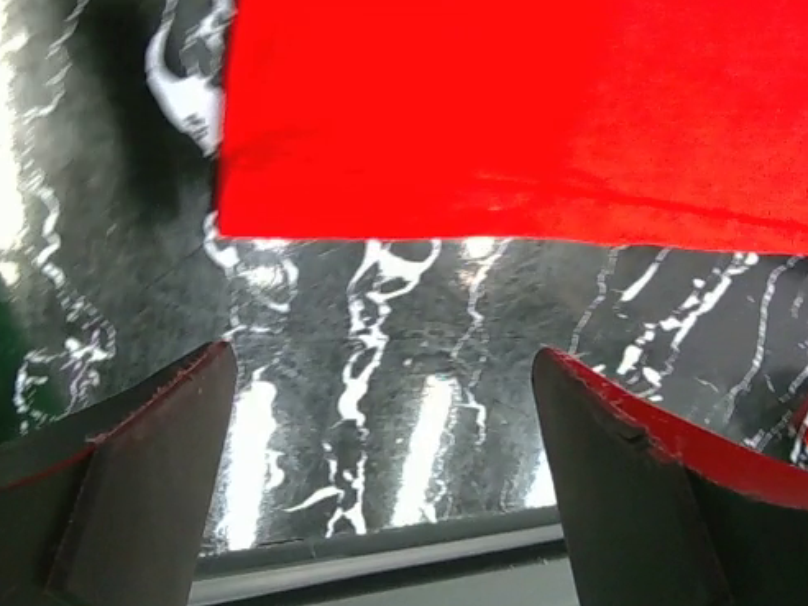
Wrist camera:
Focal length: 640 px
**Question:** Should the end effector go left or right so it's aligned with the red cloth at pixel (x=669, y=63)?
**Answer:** right

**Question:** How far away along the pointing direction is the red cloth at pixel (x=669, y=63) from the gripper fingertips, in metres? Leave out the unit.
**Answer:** 0.104

